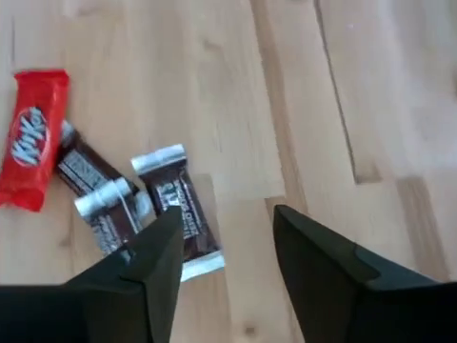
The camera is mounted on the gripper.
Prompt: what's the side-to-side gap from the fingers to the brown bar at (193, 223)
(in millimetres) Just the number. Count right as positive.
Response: -18

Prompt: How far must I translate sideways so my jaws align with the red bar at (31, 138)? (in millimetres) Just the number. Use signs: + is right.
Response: -113

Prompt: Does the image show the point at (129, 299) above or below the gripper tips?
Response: Below

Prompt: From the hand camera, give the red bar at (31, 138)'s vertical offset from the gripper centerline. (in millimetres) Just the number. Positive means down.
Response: -9

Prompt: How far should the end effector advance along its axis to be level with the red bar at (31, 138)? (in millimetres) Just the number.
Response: 80

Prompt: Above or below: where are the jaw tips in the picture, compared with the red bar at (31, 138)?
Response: Below

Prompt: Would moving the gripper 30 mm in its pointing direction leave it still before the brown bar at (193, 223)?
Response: Yes

